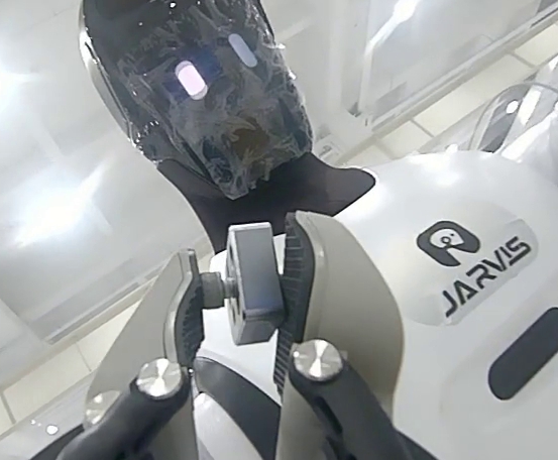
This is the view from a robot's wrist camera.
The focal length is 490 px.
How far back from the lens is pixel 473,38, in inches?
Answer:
195.6 inches.
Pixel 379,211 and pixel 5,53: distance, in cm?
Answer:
286.7 centimeters.
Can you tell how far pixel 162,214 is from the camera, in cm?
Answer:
412.5 centimeters.
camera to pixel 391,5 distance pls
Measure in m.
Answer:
4.064 meters.
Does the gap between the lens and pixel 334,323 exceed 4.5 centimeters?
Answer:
Yes.
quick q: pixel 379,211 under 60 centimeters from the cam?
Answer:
Yes.
